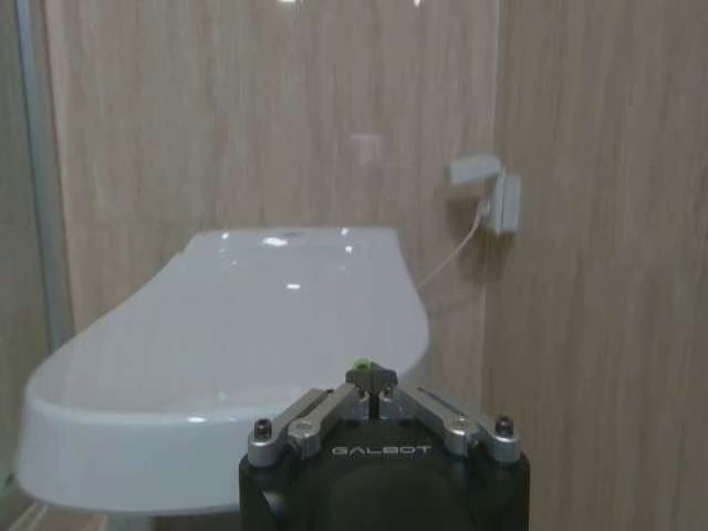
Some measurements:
distance from the wall socket near (492,187) to pixel (623,263) (cm):
34.2
the wall socket near (492,187) depth estimate (cm):
79.4
pixel (339,47) distance to camera (cm):
83.8
pixel (281,212) depth (from camera) (cm):
87.9
camera-to-pixel (124,181) distance (cm):
82.9
pixel (623,263) minus pixel (672,306) depth (cm):
7.3
